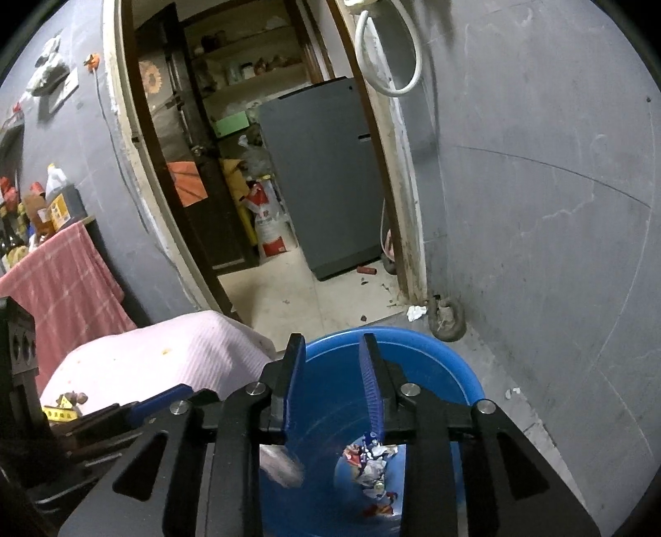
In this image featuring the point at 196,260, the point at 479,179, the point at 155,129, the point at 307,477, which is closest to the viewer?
the point at 307,477

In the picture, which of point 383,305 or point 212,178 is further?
point 212,178

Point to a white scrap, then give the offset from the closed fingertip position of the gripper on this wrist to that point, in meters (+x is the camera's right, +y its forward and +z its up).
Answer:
[415,313], offset (0.314, 0.743, -0.099)

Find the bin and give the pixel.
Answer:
(434, 351)

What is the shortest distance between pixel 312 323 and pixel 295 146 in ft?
2.36

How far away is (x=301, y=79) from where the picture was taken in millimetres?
1460

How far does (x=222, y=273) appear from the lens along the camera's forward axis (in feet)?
5.39

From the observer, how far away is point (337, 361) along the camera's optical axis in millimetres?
332

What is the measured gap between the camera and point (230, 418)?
0.202 ft

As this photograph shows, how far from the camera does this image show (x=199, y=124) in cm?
116.0

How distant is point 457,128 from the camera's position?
0.49 meters

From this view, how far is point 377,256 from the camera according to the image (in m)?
1.23

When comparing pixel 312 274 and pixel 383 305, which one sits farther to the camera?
pixel 312 274

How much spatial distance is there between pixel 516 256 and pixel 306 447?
22.46 inches

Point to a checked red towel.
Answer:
(62,281)

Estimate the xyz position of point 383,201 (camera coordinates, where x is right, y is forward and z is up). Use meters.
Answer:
(0.247, 1.090, 0.333)

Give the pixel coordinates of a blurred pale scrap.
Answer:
[283, 467]

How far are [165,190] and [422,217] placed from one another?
80.7cm

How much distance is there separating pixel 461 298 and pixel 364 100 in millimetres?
725

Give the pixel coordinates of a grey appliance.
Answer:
(326,174)

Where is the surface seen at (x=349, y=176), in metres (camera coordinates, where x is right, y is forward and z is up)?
(0.091, 1.012, 0.418)

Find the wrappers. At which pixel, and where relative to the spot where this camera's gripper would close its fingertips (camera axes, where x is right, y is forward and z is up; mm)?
(372,467), offset (79, 232, -313)

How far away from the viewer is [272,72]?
139.3 centimetres
